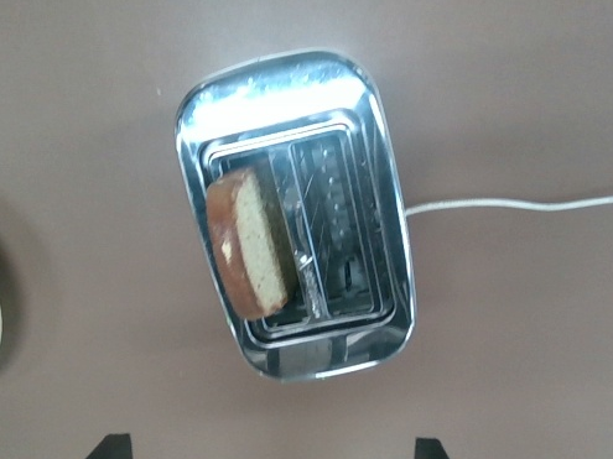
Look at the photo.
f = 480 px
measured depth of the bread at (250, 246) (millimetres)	329
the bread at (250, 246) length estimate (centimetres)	10.4
